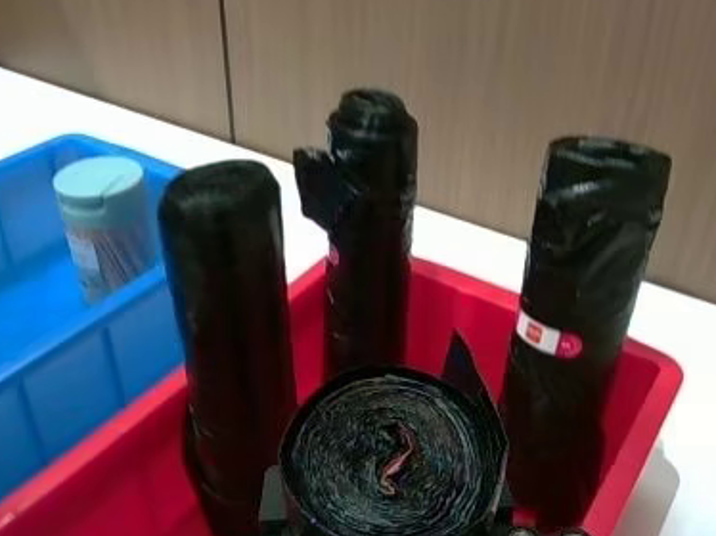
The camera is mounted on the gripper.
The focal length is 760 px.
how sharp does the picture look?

it's a bit soft and grainy, with fine details looking blurry.

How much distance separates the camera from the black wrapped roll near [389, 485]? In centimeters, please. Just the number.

13.4

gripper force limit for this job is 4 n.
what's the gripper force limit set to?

the gripper force limit is 4 n.

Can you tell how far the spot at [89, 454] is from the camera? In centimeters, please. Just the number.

27.4

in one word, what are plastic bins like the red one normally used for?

storage

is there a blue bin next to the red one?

yes, on the left

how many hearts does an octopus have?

an octopus has three hearts.

